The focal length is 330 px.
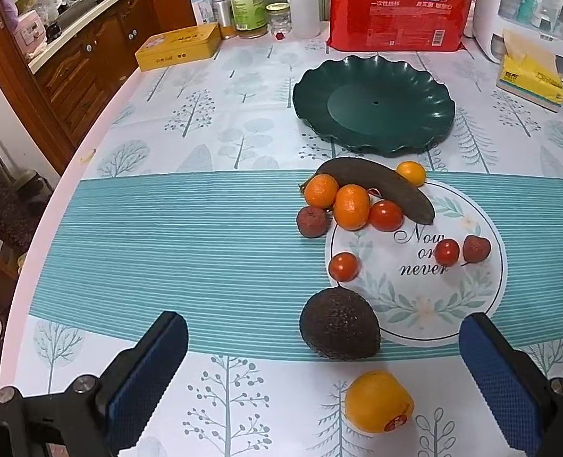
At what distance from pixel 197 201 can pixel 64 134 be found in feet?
3.984

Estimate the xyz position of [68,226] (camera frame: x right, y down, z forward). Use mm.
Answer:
(-319, -2, 413)

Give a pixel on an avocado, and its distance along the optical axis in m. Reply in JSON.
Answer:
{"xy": [339, 331], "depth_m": 0.242}

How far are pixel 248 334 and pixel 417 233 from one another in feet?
0.681

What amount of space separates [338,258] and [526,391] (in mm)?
250

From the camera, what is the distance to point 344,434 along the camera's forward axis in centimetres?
23.8

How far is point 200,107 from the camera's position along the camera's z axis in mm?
514

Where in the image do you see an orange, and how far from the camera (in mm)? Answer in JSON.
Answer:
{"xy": [379, 401], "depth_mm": 210}

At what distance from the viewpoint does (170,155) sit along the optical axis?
456 mm

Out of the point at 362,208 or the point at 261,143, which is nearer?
the point at 362,208

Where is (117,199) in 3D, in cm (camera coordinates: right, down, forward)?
(-23.6, -4.1, 42.5)

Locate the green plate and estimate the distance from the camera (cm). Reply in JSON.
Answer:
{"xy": [374, 106], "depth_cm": 45.2}

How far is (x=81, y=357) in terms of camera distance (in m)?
0.304

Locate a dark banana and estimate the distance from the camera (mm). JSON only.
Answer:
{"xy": [378, 186], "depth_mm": 346}

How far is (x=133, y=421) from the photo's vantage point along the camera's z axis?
0.072m

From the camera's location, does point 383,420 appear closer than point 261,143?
Yes

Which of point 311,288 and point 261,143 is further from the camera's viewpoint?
point 261,143

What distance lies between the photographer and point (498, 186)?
1.156 ft

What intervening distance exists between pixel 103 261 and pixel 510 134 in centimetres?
60.8

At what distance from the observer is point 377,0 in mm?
451

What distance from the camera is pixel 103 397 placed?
0.219 feet
